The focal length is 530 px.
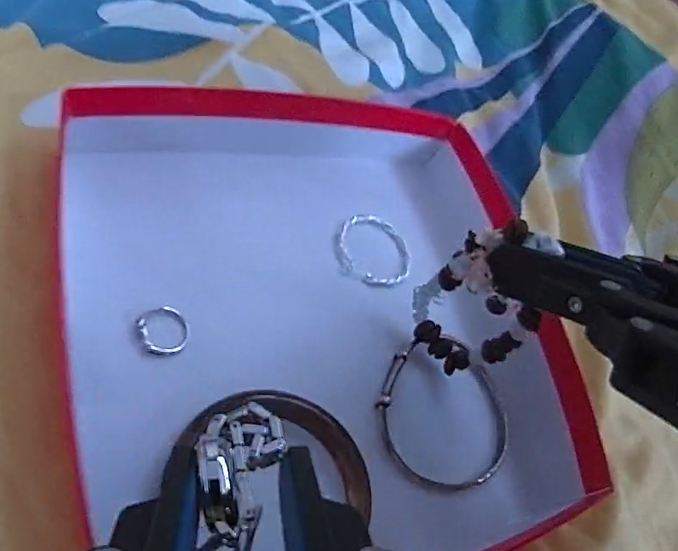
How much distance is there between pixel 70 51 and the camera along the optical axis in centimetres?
23.7

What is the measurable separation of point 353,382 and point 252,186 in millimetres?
101

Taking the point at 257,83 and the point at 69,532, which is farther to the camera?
the point at 257,83

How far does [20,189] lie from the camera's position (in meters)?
0.19

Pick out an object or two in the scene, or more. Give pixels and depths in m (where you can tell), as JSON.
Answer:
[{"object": "box", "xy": [491, 186], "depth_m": 0.264}, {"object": "chain", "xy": [239, 442]}]

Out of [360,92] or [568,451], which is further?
[360,92]

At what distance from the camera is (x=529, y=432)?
22.9 centimetres

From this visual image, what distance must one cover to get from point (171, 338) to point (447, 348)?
0.12 metres

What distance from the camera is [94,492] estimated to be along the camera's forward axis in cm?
14.3

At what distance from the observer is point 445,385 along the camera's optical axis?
0.23 metres

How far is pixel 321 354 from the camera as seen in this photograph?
20.9cm

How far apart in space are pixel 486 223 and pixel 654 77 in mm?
291

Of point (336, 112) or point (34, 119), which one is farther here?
point (336, 112)

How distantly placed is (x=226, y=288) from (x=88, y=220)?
0.209 ft

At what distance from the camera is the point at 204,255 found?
0.21m

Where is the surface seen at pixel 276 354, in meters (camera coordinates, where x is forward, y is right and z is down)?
(0.200, -0.024, 0.031)

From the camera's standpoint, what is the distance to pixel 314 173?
0.26 metres

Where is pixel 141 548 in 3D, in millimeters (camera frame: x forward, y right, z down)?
(74, -31, 45)
